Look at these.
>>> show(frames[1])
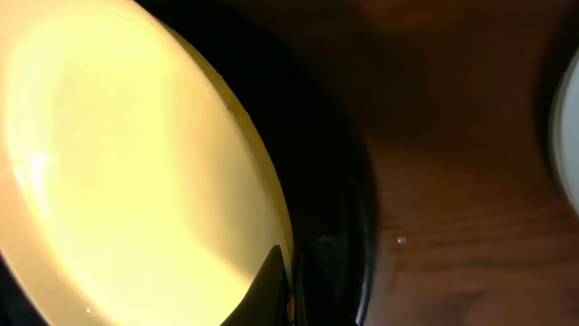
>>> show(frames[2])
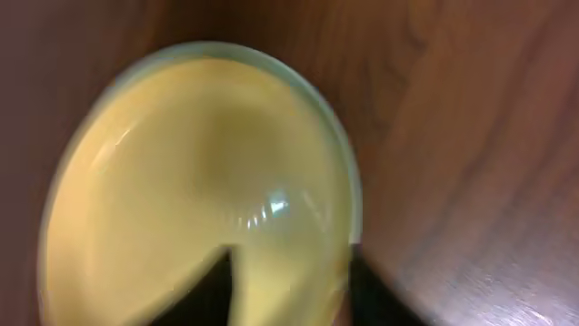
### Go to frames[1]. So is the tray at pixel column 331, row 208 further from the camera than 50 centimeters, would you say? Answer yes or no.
No.

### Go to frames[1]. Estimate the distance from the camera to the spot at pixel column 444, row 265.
19.3 centimeters.

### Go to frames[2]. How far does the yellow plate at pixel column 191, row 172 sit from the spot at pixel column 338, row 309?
12.2 centimeters.

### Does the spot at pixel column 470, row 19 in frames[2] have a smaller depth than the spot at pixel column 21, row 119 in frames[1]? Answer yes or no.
No.

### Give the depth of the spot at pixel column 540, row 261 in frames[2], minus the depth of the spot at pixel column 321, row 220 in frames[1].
-5.4 centimeters.

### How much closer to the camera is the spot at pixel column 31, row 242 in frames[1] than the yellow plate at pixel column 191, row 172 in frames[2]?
4.7 centimeters.

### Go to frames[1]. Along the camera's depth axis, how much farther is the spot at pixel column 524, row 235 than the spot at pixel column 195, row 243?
5.8 centimeters.

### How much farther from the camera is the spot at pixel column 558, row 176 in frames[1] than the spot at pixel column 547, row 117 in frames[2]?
2.7 centimeters.

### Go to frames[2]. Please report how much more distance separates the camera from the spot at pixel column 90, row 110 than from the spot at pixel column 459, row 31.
6.1 centimeters.

